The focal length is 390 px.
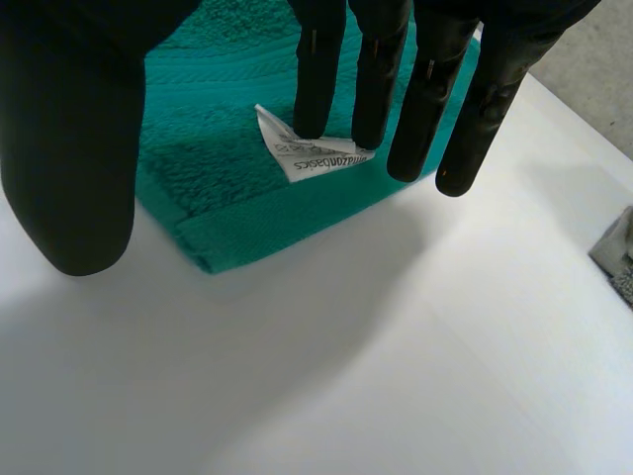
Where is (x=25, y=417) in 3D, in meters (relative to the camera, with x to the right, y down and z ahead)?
(-0.066, 0.042, 0.089)

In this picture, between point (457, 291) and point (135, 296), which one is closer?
point (135, 296)

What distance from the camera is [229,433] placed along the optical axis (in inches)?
3.94

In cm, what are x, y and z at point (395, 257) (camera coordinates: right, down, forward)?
(3.4, 1.0, 16.0)

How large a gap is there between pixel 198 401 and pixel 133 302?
3.3 cm

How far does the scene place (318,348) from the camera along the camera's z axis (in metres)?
0.123

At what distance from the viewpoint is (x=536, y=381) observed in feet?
0.502

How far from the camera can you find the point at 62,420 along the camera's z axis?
0.297 feet

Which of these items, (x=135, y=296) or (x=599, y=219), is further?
(x=599, y=219)

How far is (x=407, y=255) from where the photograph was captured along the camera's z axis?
6.46 inches

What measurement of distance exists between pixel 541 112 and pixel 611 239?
0.250 meters

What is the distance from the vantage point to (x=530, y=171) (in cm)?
29.0

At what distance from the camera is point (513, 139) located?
32.3cm

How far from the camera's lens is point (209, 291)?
4.73 inches

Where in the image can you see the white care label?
(308,148)

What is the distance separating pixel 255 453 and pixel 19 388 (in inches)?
2.31

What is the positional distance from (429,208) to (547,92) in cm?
47.7

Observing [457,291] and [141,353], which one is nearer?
[141,353]
